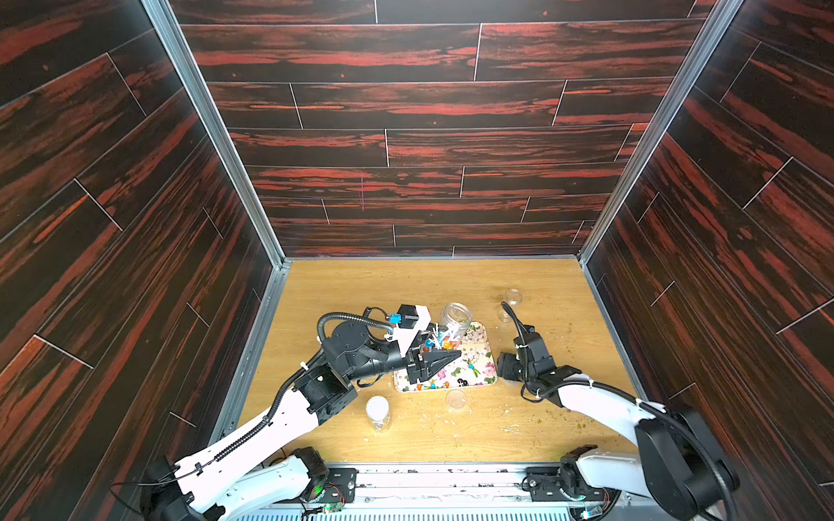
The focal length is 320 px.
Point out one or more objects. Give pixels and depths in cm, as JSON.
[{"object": "jar with white lid", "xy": [377, 407], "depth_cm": 76.2}]
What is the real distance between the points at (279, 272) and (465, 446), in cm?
89.7
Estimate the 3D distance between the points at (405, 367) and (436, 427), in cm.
36.4
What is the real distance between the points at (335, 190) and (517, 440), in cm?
89.0
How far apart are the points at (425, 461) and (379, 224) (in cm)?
74.7
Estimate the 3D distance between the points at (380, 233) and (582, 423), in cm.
85.6
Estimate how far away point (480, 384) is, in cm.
90.4
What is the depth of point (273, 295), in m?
1.150
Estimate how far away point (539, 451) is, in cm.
80.2
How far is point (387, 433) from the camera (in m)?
0.834
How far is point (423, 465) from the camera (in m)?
0.792
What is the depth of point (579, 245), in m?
1.217
